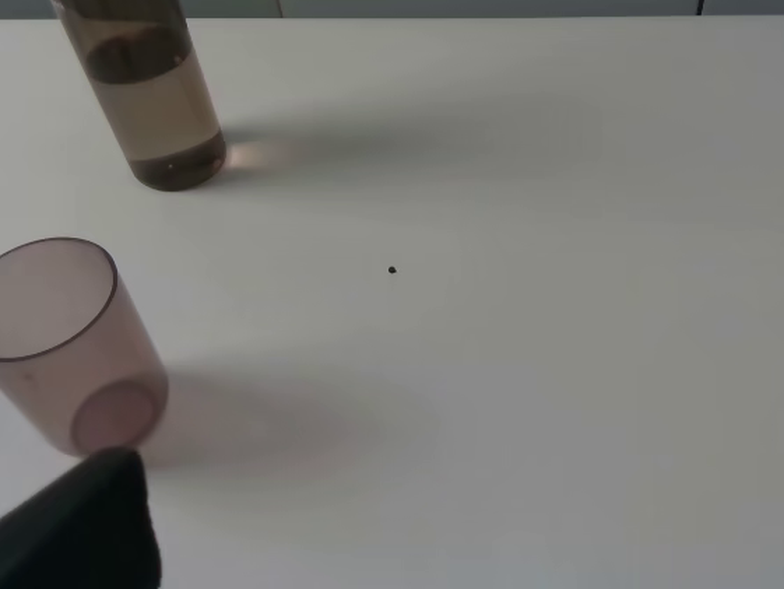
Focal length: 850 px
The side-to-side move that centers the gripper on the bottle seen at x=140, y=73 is 169 mm left.
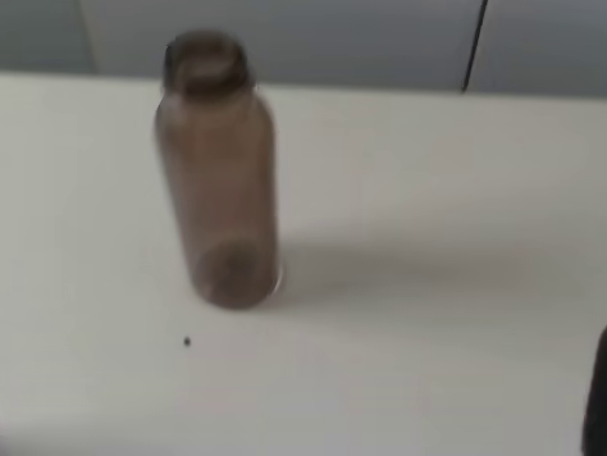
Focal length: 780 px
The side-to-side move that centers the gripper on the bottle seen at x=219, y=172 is 15 mm left.
